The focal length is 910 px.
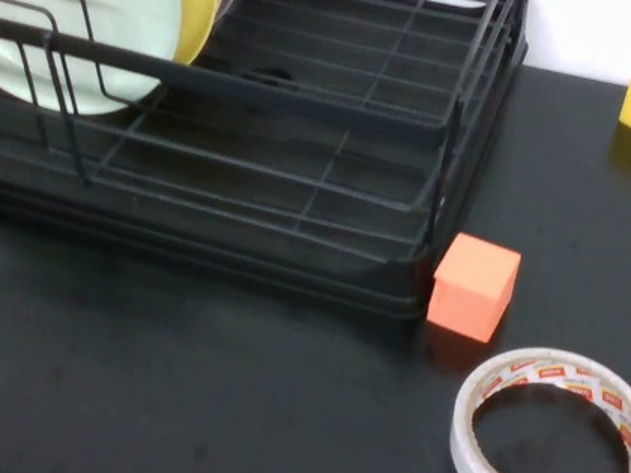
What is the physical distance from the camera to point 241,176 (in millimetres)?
576

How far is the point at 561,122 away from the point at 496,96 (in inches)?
2.02

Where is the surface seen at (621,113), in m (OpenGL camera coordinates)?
(0.219, 0.088, -0.652)

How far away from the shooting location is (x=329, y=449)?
17.66 inches

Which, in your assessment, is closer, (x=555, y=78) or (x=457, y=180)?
(x=457, y=180)

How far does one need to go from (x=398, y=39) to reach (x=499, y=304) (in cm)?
26.7

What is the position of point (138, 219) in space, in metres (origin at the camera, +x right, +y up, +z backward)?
(-0.103, 0.010, -0.536)

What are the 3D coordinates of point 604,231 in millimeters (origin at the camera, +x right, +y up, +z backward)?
(181, 3, -566)

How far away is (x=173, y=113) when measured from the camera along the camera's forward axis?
61.9cm

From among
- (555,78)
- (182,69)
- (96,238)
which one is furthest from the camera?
(555,78)

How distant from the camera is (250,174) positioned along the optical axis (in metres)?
0.576

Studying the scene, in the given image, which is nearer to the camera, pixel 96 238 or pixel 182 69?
pixel 182 69

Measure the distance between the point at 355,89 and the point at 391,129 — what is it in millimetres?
232

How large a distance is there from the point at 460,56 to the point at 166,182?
255 mm

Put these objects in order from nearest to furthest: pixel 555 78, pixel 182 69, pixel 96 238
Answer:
1. pixel 182 69
2. pixel 96 238
3. pixel 555 78

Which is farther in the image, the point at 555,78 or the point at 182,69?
the point at 555,78

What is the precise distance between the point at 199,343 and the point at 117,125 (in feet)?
0.597

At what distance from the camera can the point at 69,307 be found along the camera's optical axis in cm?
51.0

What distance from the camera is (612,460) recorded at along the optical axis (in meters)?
0.447

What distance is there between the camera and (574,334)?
1.660 feet

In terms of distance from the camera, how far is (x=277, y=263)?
521mm

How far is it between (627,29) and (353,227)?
0.293 metres

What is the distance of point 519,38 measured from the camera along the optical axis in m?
0.681
